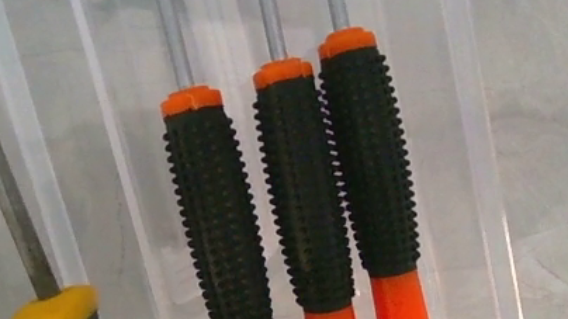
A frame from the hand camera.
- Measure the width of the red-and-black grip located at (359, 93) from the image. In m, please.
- about 0.013 m
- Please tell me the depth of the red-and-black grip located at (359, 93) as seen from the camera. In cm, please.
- about 10.0 cm
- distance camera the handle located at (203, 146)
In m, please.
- about 0.105 m
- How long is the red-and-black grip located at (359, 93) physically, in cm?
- about 4.7 cm
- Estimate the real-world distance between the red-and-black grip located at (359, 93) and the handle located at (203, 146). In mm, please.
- about 31 mm
